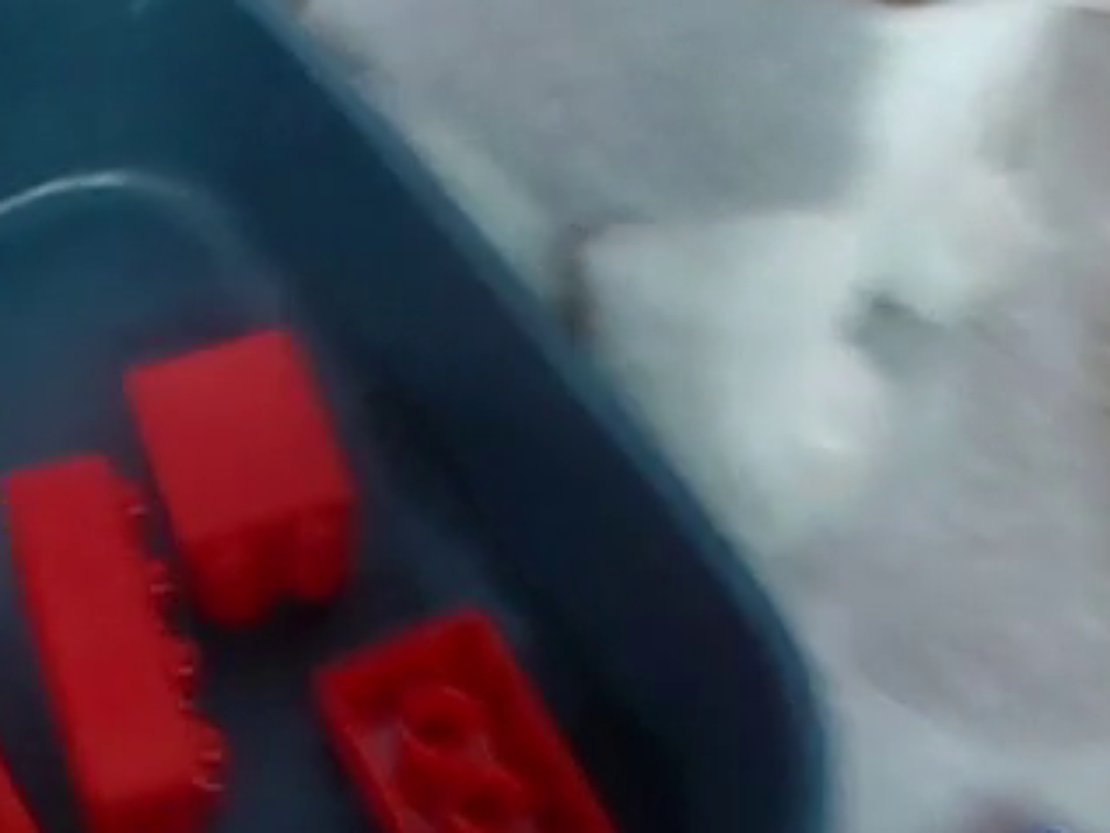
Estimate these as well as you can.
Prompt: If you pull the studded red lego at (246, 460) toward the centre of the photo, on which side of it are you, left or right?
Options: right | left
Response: right

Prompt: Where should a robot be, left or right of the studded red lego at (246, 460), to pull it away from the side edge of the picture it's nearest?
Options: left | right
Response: right

